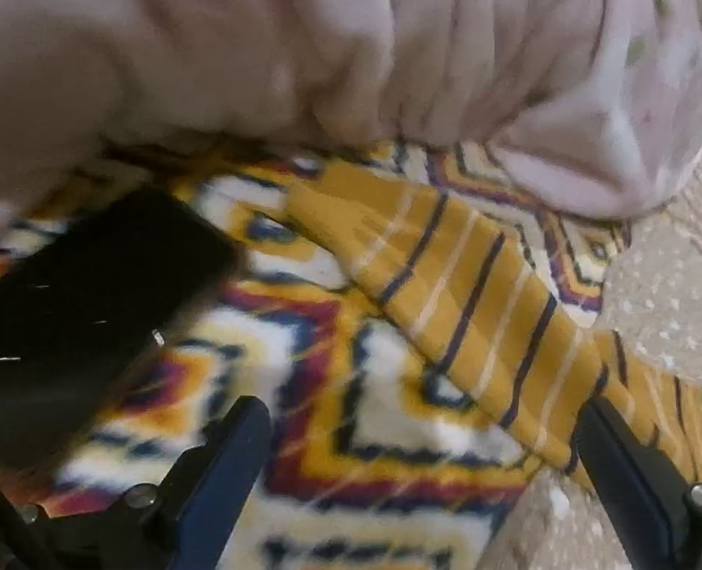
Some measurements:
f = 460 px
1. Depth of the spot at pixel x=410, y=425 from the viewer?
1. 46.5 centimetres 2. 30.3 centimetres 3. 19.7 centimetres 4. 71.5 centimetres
3
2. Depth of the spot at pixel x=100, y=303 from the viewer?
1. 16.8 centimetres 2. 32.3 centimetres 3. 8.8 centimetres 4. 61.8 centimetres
1
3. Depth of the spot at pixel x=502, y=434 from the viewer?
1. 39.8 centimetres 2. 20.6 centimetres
2
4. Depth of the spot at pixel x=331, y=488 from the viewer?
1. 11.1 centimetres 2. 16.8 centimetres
2
